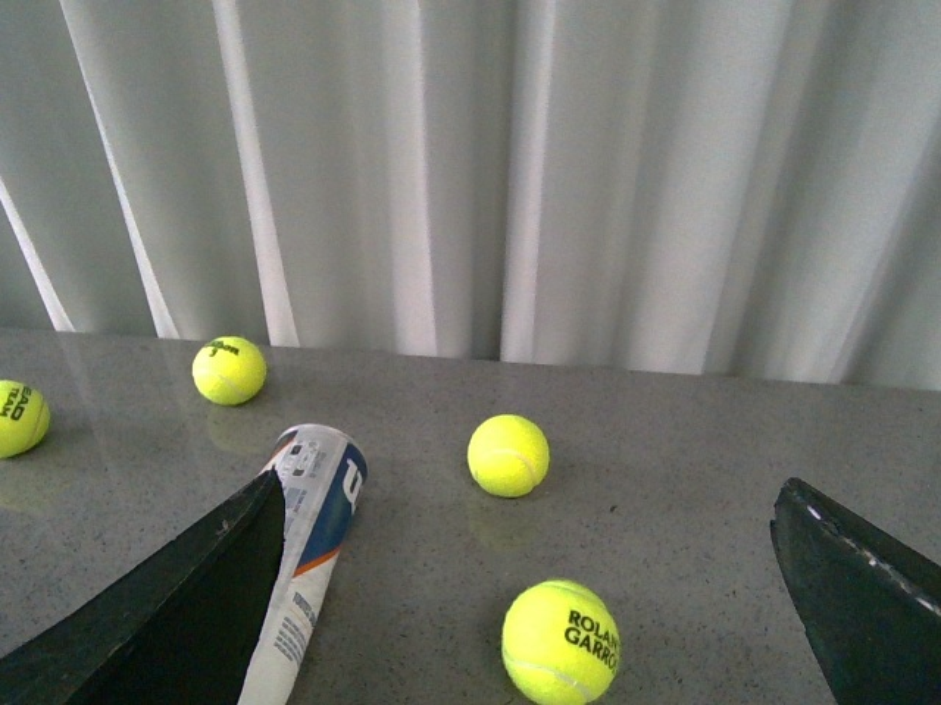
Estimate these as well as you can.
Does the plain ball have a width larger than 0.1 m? No
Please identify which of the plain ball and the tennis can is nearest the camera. tennis can
